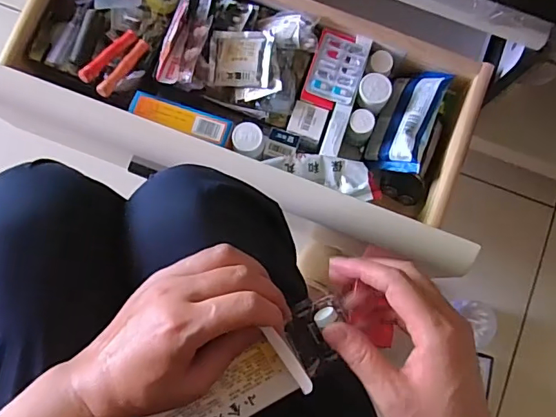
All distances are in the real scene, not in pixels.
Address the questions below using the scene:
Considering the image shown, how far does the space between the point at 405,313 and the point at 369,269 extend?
0.035 meters

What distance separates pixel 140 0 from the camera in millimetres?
597

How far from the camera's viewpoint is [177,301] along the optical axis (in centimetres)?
28.1

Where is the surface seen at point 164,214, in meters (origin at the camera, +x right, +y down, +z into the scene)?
(-0.083, 0.005, 0.355)

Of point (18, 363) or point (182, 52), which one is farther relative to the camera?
point (182, 52)

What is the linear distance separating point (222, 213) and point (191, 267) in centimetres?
6.8

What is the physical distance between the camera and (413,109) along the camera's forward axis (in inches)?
22.73

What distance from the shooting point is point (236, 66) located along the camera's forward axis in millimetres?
576

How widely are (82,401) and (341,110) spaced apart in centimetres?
41.6

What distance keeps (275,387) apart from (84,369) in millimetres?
121

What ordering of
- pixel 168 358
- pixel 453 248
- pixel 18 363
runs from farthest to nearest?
pixel 453 248, pixel 18 363, pixel 168 358

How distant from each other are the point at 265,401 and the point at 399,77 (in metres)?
0.456

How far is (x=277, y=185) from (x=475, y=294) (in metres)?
0.505

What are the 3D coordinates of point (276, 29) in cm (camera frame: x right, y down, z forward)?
(-0.2, -21.9, 59.6)

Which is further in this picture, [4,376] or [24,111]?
[24,111]

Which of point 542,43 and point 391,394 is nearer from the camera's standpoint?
point 391,394

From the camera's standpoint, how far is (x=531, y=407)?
1.102 metres

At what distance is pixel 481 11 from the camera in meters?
0.515

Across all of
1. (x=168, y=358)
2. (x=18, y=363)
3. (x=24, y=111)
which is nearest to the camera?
(x=168, y=358)

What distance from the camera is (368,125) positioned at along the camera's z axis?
1.871 feet

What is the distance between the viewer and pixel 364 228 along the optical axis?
50.4 centimetres

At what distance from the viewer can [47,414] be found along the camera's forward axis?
280 millimetres

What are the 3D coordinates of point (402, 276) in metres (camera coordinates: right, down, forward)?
(0.077, 0.042, 0.292)
